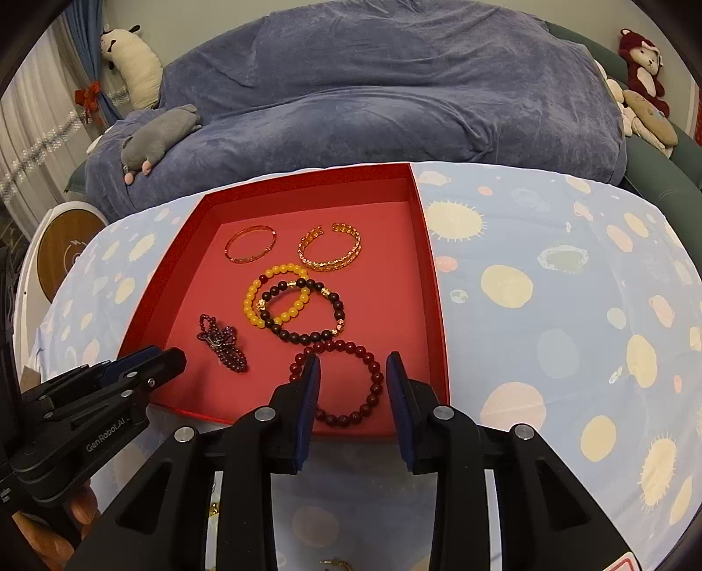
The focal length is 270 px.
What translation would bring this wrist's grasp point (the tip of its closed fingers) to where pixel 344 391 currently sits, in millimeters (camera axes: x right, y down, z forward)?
(-6, 26, 42)

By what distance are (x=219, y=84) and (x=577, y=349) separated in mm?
1586

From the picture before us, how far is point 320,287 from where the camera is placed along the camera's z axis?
0.707 ft

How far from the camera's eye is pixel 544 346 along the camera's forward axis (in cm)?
16.4

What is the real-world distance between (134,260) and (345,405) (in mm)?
392

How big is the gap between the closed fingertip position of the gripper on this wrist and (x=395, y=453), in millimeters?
65

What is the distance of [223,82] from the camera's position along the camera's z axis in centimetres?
92.2

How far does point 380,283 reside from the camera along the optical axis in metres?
0.221

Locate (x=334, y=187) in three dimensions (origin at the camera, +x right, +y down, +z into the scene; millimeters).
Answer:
(-19, -115, 273)

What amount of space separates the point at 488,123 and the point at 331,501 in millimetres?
868

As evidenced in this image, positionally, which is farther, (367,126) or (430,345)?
(367,126)

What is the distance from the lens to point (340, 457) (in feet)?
0.482

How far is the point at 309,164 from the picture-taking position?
2.375 ft

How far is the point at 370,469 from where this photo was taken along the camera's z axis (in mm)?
140

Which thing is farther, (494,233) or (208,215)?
(208,215)

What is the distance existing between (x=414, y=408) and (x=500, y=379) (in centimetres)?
11.4

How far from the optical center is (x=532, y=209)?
254mm

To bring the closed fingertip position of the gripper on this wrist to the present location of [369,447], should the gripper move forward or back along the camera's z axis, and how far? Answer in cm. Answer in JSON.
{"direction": "forward", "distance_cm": 1.9}

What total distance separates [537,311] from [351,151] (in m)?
0.679

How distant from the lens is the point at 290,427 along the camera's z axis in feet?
0.243

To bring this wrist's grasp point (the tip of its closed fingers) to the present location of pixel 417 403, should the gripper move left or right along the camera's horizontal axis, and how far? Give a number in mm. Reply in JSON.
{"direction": "right", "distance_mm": 20}

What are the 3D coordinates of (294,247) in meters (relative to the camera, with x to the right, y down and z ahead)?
(-0.058, -0.048, 0.263)

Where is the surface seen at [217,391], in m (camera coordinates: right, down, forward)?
(-0.104, 0.074, 0.183)

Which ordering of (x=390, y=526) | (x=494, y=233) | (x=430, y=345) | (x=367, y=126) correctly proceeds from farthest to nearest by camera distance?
(x=367, y=126)
(x=494, y=233)
(x=430, y=345)
(x=390, y=526)

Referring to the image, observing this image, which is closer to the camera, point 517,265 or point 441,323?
point 441,323

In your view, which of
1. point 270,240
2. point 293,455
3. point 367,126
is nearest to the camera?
point 293,455

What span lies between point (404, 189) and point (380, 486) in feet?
0.875
